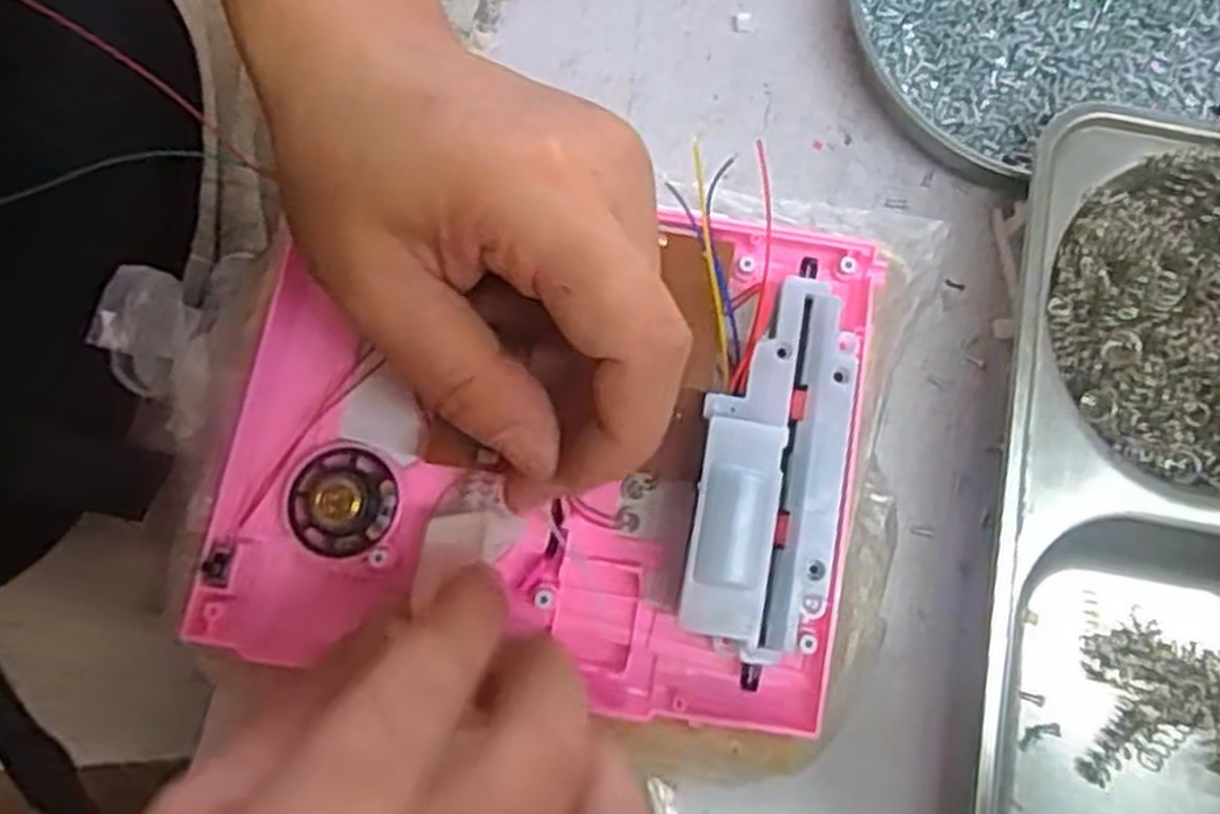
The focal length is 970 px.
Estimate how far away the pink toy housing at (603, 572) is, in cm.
25.2
